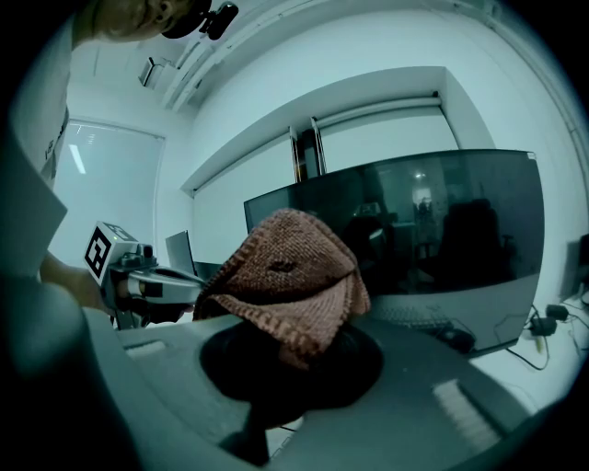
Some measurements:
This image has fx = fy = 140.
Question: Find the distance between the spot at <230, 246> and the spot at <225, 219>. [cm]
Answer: It comes to 21.9 centimetres.

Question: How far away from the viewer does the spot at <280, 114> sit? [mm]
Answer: 598 millimetres, roughly.

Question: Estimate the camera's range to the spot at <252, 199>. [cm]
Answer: The spot at <252, 199> sits about 30.9 centimetres away.

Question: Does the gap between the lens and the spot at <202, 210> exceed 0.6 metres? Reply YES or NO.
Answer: YES

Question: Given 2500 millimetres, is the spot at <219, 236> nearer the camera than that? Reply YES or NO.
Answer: YES

